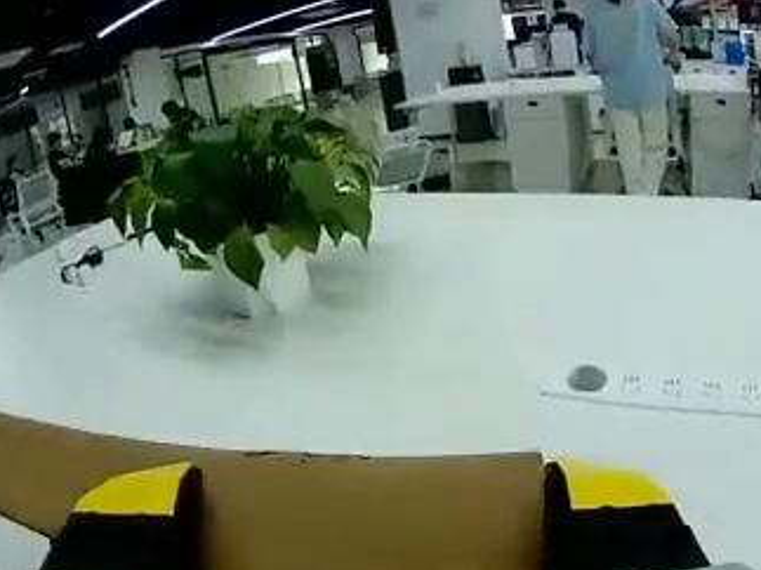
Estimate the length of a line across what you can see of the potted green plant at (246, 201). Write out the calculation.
Physical span: about 26.5 cm
Opposite edges: (199, 269), (309, 111)
Span in pixels = sqrt((309 - 199)^2 + (269 - 111)^2) = 193 px
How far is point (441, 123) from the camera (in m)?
4.630
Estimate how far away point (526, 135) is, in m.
3.005
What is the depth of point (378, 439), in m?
0.431
